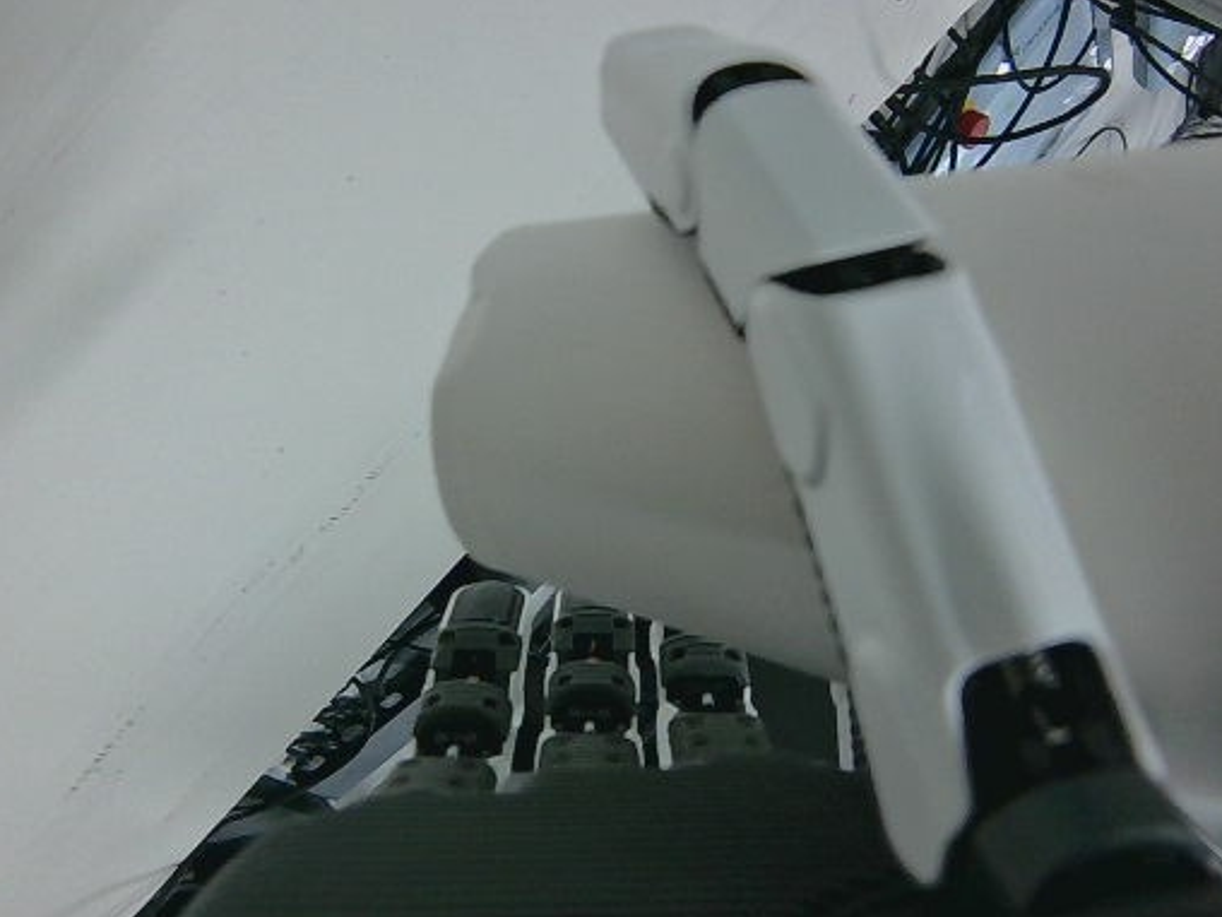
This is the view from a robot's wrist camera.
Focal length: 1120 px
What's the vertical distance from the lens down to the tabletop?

0.344 m

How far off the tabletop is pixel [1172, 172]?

0.311 m

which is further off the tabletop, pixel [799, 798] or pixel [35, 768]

pixel [799, 798]

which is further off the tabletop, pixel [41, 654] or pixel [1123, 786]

pixel [1123, 786]

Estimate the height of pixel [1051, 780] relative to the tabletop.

0.340 m

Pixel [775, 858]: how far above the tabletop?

0.330 m

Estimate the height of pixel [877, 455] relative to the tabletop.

0.318 m

